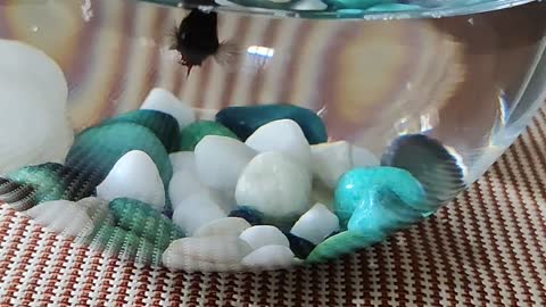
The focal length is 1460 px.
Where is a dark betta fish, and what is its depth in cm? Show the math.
Position in the image: (200, 40)
Edge pixels: (180, 24), (231, 61)
Apparent size = sqrt((231 - 180)^2 + (61 - 24)^2) = 63 px
True size: about 1.6 cm
Distance = focal length * true size / apparent size = 1460 * 1.6 / 63 = 37.1 cm
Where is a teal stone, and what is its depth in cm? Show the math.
Position in the image: (271, 114)
Edge pixels: (216, 115), (323, 124)
Apparent size = sqrt((323 - 216)^2 + (124 - 115)^2) = 107 px
True size: about 2.9 cm
Distance = focal length * true size / apparent size = 1460 * 2.9 / 107 = 39.6 cm
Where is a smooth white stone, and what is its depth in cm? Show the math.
Position in the image: (206, 254)
Edge pixels: (163, 256), (250, 250)
Apparent size = sqrt((250 - 163)^2 + (256 - 250)^2) = 87 px
True size: about 2.4 cm
Distance = focal length * true size / apparent size = 1460 * 2.4 / 87 = 40.3 cm
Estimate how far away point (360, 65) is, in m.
0.374
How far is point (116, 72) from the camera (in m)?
0.380
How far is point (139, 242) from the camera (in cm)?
40.3
